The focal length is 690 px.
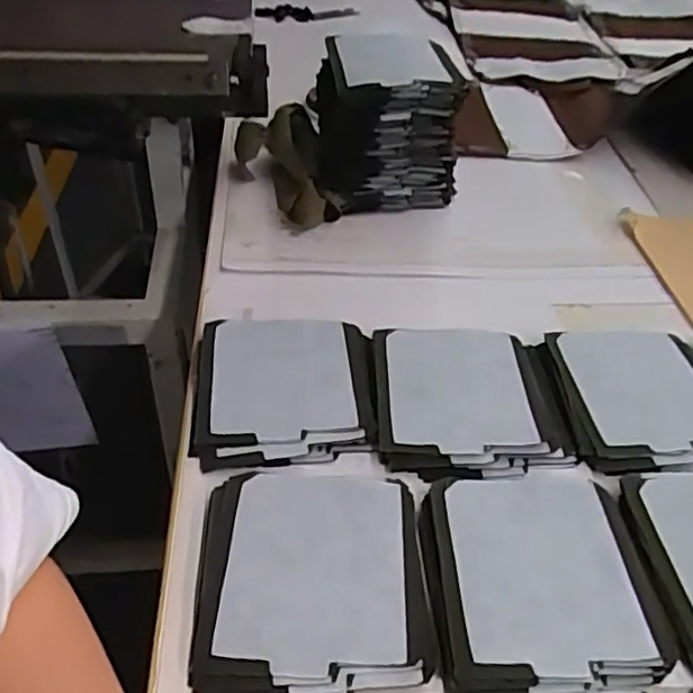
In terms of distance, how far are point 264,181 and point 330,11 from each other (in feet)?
1.934

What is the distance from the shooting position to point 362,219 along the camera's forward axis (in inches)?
28.85

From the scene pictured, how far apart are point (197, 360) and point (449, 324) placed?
8.66 inches

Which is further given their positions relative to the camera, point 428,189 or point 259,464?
point 428,189

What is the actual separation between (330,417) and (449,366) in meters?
0.117

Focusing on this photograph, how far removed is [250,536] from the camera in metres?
0.440

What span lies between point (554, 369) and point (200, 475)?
0.303 meters

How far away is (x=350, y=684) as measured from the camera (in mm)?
374

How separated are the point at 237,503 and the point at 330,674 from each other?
0.416ft

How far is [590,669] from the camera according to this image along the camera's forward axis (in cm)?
38.8

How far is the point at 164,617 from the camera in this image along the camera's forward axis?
40.0cm

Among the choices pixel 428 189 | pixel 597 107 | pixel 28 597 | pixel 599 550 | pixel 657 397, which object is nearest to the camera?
pixel 28 597

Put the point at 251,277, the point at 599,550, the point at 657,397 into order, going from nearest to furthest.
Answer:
the point at 599,550 → the point at 657,397 → the point at 251,277

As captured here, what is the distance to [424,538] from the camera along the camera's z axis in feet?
1.492

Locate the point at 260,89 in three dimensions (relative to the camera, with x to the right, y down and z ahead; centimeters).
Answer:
(-8.9, -26.7, 71.8)

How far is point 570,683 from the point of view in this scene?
382 mm

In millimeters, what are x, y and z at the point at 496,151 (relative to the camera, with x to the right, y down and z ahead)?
(186, -242, 858)

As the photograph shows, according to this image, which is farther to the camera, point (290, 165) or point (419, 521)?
point (290, 165)

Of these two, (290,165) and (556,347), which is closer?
(556,347)

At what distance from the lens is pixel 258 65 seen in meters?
0.705

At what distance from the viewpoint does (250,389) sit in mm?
524

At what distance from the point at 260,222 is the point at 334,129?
127 millimetres

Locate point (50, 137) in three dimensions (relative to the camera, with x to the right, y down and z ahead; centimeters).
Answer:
(-54.3, -38.2, 126.6)
